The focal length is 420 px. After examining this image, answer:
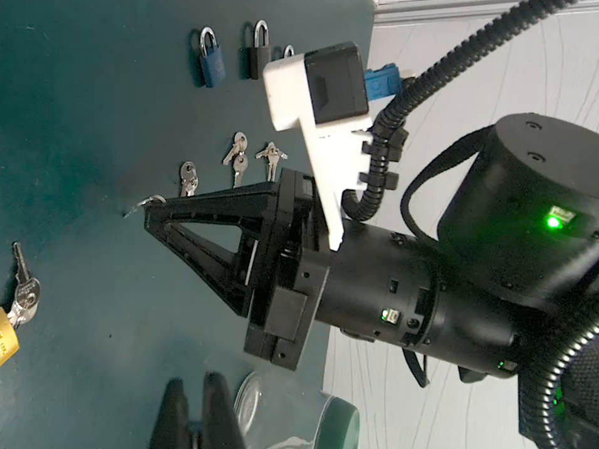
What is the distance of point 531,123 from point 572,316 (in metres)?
0.080

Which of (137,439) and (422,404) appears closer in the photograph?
(137,439)

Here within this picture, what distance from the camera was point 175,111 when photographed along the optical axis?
296mm

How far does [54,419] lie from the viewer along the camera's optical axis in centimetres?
23.4

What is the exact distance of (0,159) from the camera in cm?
17.1

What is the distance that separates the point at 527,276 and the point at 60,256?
223mm

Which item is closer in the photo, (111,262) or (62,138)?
(62,138)

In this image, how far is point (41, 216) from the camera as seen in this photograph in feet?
0.654

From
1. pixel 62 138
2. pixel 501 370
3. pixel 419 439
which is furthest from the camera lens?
pixel 419 439

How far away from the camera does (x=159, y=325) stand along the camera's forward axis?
1.048 feet

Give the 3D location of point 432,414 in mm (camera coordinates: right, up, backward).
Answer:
(197, -281, -816)

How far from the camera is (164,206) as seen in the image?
0.244 m

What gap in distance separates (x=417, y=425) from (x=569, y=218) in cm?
70.2

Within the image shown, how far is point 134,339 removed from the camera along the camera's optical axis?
293 millimetres

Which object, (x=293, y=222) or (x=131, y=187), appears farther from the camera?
(x=131, y=187)

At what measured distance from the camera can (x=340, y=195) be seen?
9.04 inches

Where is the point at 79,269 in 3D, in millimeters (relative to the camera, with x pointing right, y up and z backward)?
(-129, -26, -231)

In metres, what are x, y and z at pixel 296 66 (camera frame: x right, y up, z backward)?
(-0.002, 0.070, -0.198)

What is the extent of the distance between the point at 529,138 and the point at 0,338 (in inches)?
9.87

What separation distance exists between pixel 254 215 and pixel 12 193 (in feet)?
0.407

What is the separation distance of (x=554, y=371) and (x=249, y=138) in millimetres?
279

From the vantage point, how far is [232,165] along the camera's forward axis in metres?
0.391

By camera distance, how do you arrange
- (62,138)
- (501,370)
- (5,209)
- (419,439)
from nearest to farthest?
(5,209) → (62,138) → (501,370) → (419,439)
